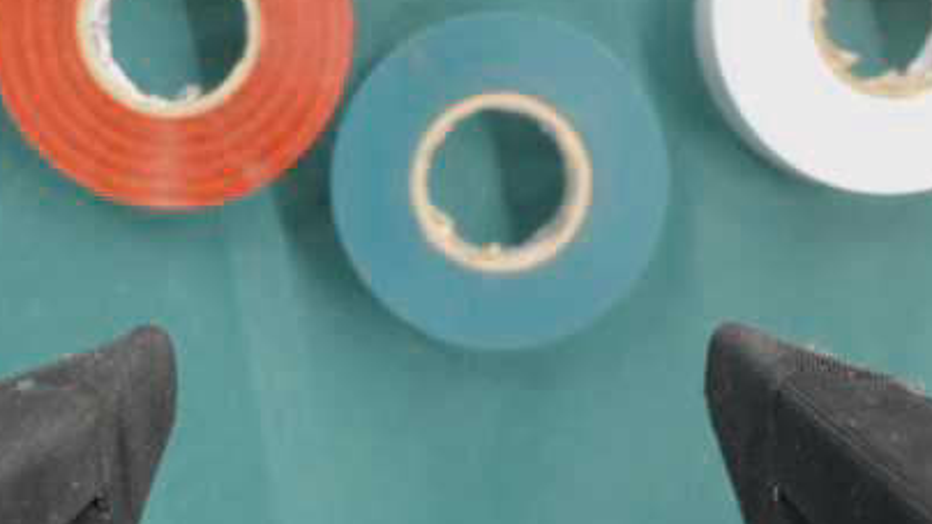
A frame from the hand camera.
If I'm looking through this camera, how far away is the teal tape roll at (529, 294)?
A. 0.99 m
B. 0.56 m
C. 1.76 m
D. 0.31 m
D
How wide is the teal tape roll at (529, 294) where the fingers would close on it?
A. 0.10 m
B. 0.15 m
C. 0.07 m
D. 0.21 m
C
